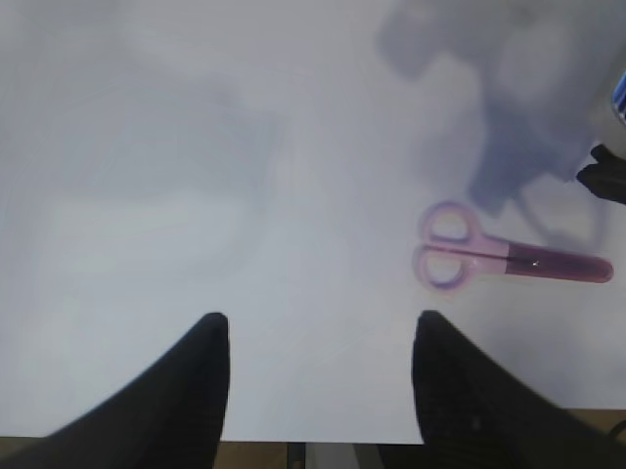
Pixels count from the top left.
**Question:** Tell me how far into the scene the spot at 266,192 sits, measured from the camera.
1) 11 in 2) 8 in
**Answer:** 1) 11 in

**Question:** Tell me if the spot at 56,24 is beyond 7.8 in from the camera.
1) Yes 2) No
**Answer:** 1) Yes

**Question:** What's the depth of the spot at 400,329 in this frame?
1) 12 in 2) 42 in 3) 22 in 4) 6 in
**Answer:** 1) 12 in

